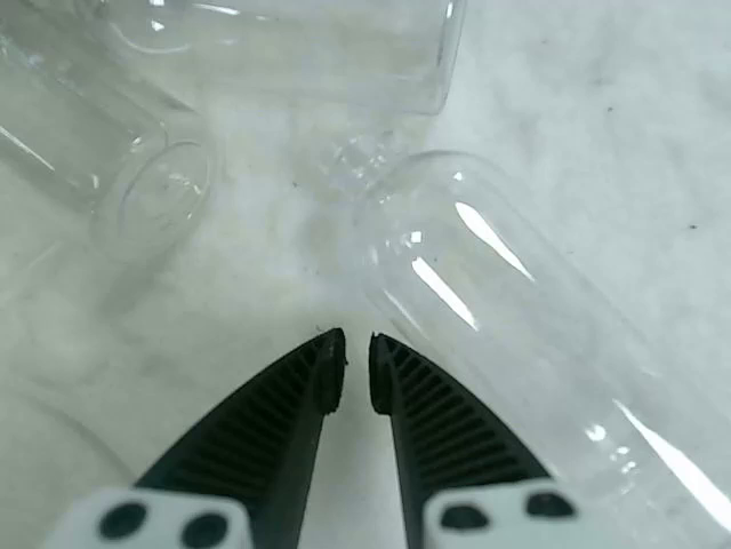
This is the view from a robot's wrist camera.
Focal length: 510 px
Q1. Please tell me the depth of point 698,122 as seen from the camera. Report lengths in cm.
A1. 16.2

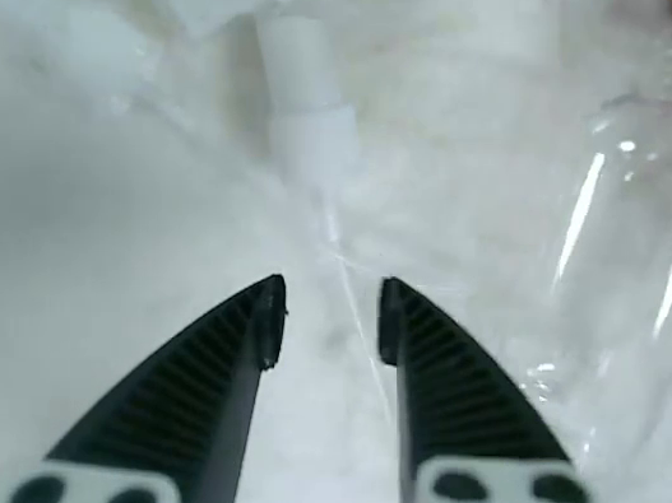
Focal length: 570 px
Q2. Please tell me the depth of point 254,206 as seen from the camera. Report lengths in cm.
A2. 16.2

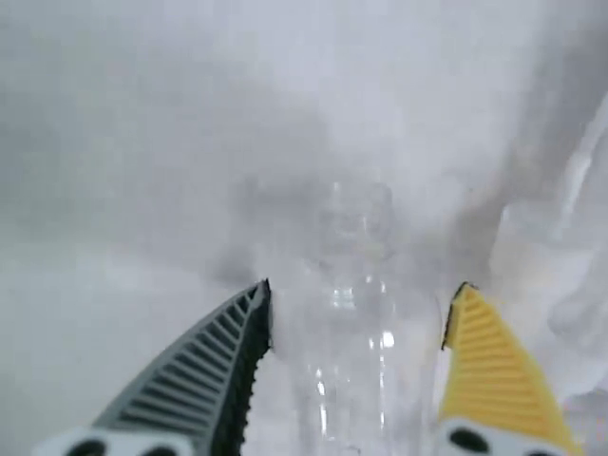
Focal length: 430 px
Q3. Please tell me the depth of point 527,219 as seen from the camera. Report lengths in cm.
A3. 12.3

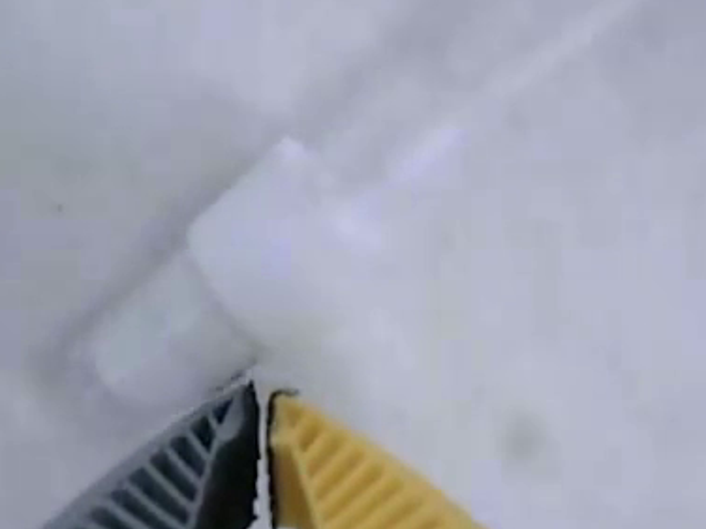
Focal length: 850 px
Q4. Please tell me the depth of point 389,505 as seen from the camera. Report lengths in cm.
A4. 10.4

